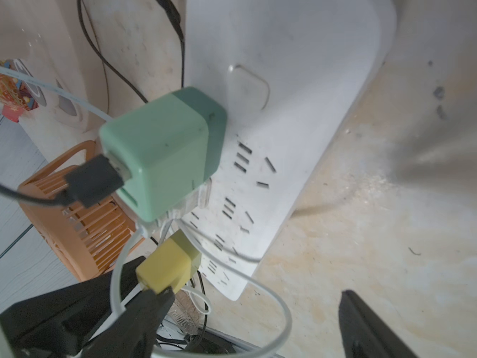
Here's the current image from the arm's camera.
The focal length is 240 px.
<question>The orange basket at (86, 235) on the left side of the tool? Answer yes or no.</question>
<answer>Yes.</answer>
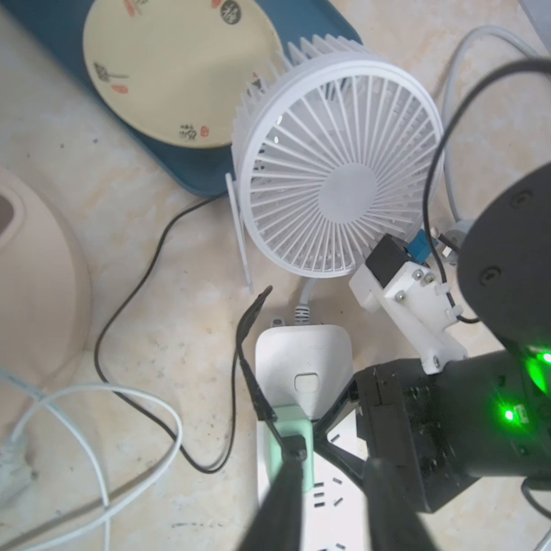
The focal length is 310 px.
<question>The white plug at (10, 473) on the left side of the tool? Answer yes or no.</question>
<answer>Yes.</answer>
